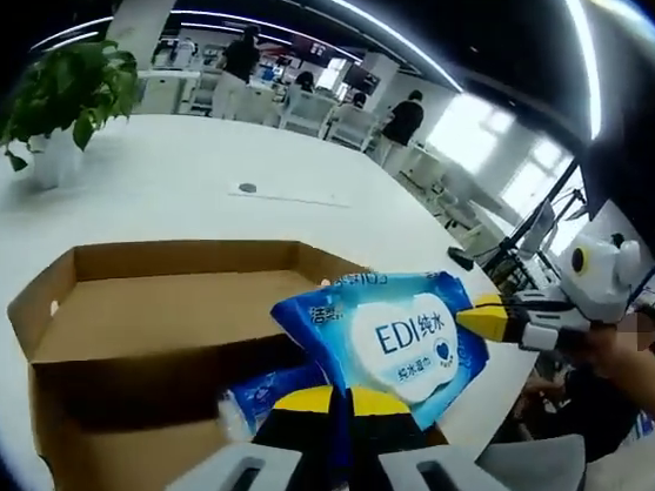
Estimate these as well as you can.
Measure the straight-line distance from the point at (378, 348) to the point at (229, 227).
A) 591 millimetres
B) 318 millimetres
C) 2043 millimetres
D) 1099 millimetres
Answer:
B) 318 millimetres
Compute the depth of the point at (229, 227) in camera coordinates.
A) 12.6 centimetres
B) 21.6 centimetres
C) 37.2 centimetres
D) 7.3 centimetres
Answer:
C) 37.2 centimetres
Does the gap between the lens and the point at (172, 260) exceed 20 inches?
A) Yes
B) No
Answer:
B) No
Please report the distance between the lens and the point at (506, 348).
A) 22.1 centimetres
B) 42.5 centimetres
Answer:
B) 42.5 centimetres
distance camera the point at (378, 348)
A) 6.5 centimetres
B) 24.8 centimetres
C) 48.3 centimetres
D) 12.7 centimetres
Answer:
D) 12.7 centimetres
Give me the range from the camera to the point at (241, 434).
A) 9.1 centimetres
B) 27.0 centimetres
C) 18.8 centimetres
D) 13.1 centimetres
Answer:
D) 13.1 centimetres
